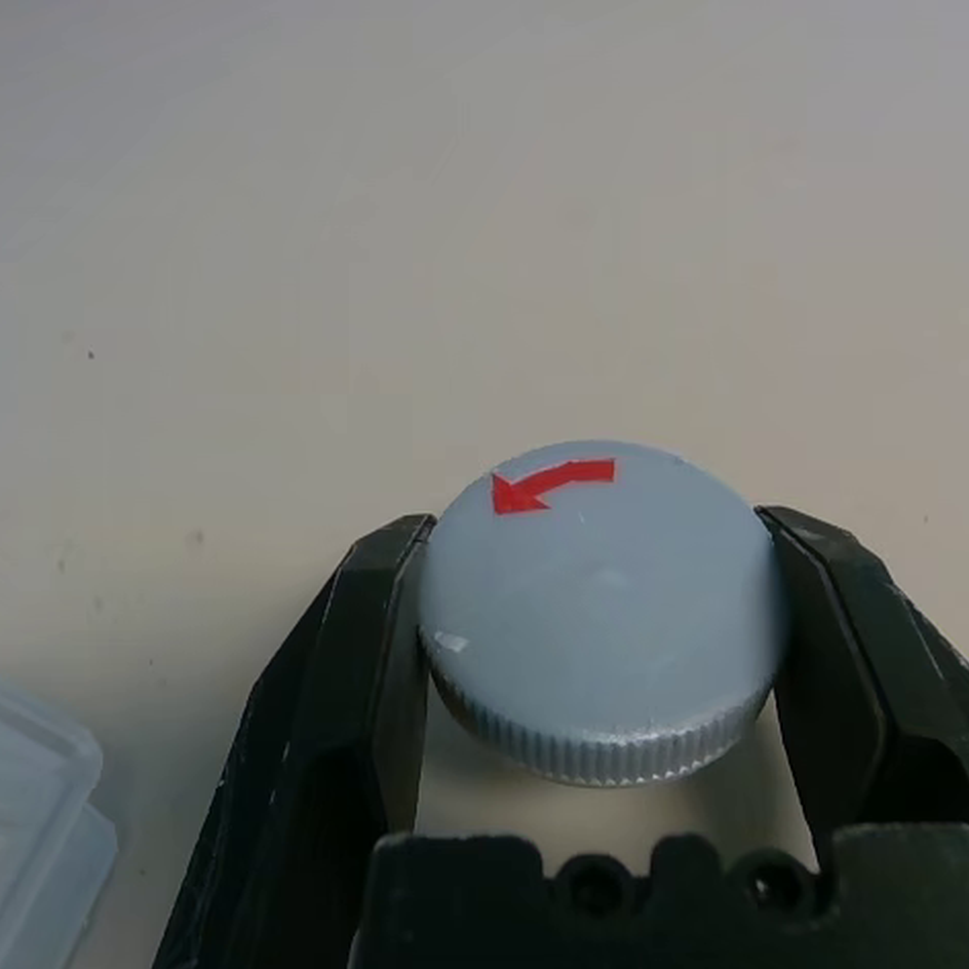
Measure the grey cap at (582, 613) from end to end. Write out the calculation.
Physical span ≈ 4.7 cm
Edge pixels: (419, 613), (783, 613)
Span in the image = 783 - 419 = 364 px
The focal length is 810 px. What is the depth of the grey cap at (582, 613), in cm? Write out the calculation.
Depth = focal length × physical span / span in the image = 810 × 4.7 / 364 = 10.5 cm
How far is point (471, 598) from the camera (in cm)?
10.6
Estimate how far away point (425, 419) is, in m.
0.182
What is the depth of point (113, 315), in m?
0.223
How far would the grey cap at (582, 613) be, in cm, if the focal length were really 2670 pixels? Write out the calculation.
Depth = focal length × physical span / span in the image = 2670 × 4.7 / 364 = 34.5 cm
